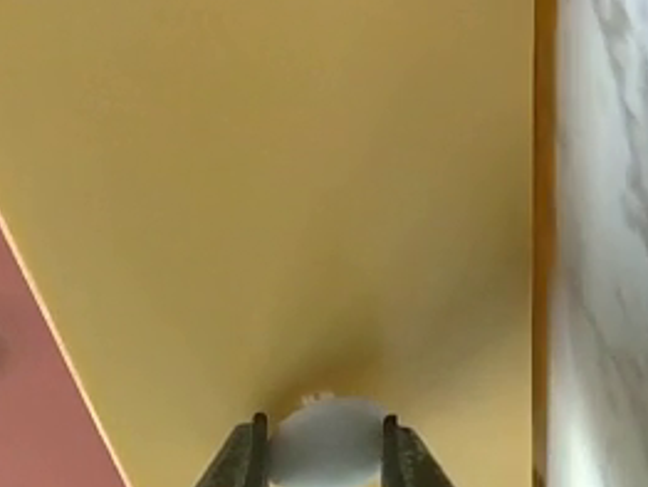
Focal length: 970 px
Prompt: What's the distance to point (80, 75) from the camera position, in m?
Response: 0.111 m

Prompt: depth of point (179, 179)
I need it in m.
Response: 0.121 m

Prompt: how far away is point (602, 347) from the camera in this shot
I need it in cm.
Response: 12.6 cm

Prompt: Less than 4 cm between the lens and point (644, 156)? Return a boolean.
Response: false

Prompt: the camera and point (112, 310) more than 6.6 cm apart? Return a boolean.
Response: true

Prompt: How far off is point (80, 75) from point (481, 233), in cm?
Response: 5.8 cm

